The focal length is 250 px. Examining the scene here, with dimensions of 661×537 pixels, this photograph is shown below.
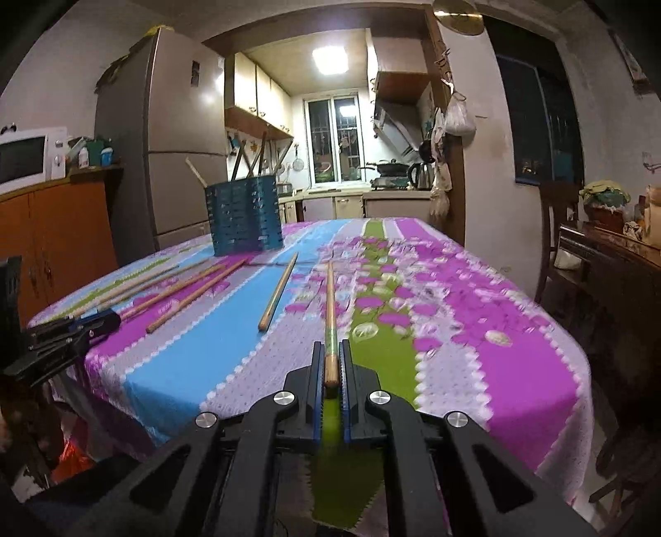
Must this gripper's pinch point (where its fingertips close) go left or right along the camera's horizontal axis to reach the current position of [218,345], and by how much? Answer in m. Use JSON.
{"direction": "left", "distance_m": 0.080}

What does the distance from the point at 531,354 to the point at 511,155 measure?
61.20 inches

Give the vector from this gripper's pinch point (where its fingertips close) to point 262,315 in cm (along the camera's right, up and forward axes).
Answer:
(-5.4, 0.9, 6.9)

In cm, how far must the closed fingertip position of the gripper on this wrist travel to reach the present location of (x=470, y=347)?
8.5

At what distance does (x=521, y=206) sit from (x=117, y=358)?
1.748 meters

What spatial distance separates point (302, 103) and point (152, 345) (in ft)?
12.663

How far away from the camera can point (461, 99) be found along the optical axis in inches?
38.20

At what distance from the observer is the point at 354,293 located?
23.0 centimetres

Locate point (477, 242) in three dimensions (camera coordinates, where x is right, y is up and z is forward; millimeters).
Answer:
(854, 225, 1279)

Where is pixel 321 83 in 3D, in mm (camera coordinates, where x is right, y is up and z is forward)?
(-102, 2595, 2595)

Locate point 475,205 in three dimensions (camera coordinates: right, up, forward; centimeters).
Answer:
(81.9, 42.6, 120.8)

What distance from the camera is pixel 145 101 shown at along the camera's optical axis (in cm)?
64.1

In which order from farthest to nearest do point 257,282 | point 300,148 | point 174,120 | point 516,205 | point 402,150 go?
point 300,148, point 402,150, point 516,205, point 174,120, point 257,282

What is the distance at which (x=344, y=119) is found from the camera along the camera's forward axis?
3108 millimetres

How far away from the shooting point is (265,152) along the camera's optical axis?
3094mm

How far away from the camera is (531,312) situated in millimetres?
154

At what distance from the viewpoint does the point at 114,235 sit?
91.8cm

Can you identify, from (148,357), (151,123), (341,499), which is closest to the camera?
(341,499)

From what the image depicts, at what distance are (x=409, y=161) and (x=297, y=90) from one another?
6.162 feet

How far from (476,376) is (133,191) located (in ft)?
4.024

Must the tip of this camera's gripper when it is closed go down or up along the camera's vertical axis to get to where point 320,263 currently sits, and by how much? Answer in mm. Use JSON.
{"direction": "up", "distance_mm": 60}

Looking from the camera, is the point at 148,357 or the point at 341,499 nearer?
the point at 341,499

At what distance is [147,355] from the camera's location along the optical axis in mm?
152

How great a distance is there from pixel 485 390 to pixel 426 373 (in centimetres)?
3.4

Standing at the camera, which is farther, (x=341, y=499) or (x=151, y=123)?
(x=151, y=123)

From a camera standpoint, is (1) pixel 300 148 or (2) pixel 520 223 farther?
(1) pixel 300 148

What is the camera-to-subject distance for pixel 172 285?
1.029 feet
